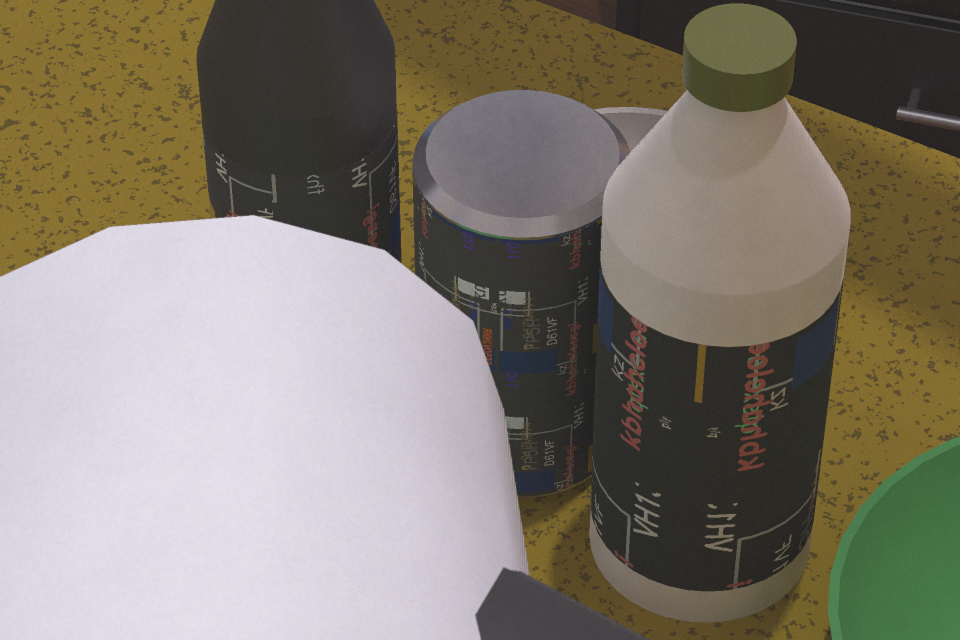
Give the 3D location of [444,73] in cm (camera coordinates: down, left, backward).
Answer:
(-9.3, 1.3, -105.5)

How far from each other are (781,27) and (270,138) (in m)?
0.165

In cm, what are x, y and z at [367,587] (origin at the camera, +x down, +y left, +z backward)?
(3.5, 1.5, -36.5)

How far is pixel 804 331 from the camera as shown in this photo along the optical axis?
0.788 m

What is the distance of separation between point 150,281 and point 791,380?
0.424 meters

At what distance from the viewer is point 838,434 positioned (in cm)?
92.4

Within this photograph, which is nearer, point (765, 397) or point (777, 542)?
point (765, 397)

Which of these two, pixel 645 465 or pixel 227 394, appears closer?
pixel 227 394

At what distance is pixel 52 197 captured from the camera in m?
1.006

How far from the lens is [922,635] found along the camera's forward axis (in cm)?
85.2

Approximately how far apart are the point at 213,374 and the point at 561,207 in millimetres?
442

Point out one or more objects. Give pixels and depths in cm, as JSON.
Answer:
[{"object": "bottle", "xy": [716, 334], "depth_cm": 77.9}]

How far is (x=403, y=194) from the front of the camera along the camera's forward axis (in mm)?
1007

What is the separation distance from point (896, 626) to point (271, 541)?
0.511 m

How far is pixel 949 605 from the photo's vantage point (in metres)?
0.862

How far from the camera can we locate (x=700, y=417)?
31.61 inches

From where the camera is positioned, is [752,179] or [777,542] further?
[777,542]

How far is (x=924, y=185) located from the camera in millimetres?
1010
